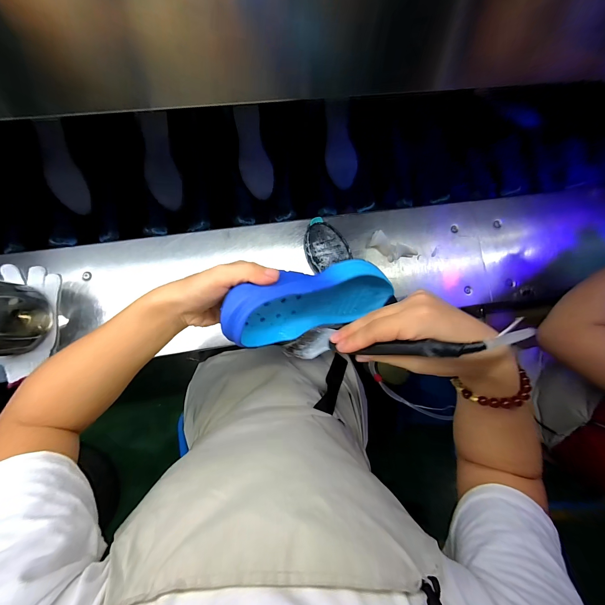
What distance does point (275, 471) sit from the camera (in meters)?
0.228

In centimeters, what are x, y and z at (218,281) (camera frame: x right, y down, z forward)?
(-7.3, -1.8, 23.7)

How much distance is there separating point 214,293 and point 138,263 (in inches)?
15.06

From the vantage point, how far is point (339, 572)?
0.527 feet

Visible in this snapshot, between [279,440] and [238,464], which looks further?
[279,440]

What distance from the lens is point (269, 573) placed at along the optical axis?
0.525 feet

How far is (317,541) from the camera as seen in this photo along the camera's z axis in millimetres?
174

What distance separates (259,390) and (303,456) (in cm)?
19.9

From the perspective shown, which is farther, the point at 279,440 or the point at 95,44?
the point at 95,44

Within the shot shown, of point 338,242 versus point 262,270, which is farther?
point 338,242

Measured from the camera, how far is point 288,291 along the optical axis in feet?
0.823

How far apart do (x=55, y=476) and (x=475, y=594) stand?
0.303 m

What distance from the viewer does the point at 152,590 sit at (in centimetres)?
15.2

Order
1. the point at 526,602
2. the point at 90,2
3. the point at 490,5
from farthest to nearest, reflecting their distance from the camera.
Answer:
1. the point at 490,5
2. the point at 90,2
3. the point at 526,602

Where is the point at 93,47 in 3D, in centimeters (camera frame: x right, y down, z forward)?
(-33.3, -40.8, 43.4)

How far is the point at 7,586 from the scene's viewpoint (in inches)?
5.46

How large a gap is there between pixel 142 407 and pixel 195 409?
866 millimetres

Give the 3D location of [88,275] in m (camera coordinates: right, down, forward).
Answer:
(-0.408, -0.052, 0.519)

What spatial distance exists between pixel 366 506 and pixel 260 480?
0.086 m

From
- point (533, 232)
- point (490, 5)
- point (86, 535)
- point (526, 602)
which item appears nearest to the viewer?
point (526, 602)

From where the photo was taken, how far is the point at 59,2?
385 mm

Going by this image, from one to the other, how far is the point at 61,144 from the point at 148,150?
6.05 inches

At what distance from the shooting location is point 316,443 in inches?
11.04
